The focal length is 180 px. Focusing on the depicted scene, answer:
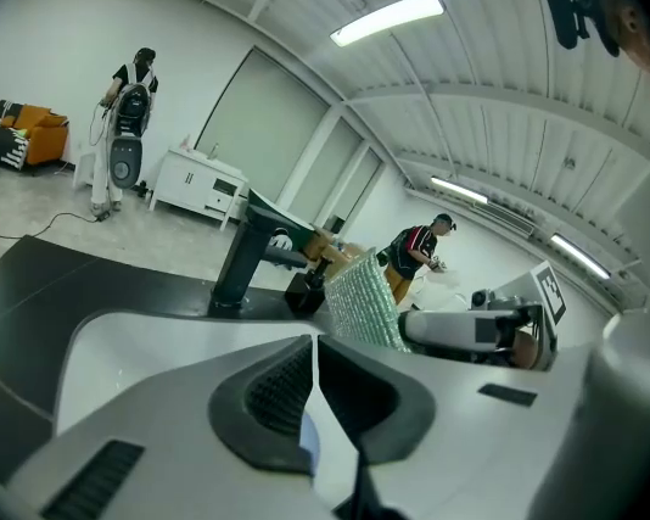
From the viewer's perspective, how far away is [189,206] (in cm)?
179.9

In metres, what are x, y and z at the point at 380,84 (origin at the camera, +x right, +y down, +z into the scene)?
(0.815, -2.396, 1.868)

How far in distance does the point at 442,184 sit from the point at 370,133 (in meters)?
1.723

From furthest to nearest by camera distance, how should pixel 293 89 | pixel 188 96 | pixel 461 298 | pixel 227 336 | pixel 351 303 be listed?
pixel 461 298, pixel 293 89, pixel 188 96, pixel 227 336, pixel 351 303

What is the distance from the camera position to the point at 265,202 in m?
2.180

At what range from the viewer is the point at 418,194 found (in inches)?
171.03

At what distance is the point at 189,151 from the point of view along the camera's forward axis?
169.8cm

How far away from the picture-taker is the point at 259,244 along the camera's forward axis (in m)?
0.268

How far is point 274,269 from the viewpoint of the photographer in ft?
7.134

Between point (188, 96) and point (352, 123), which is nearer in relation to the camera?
point (188, 96)

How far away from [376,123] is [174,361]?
13.032 feet

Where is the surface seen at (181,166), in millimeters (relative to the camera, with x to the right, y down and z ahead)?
(-1555, -1015, 1520)

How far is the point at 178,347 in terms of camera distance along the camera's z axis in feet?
0.745

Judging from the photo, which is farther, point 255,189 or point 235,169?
point 255,189

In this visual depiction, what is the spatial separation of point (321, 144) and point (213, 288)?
319.6 cm

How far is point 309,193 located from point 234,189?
158.5 cm

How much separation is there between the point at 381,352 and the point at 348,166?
3868mm

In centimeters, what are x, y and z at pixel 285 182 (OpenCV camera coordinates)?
(-66.8, -133.6, 292.4)

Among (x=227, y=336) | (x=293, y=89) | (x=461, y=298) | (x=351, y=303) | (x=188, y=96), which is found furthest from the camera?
(x=461, y=298)

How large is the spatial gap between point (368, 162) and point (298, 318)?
13.564ft

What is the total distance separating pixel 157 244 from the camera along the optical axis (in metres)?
1.251

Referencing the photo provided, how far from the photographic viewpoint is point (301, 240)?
283.3cm

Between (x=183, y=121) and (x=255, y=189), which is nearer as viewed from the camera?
(x=183, y=121)
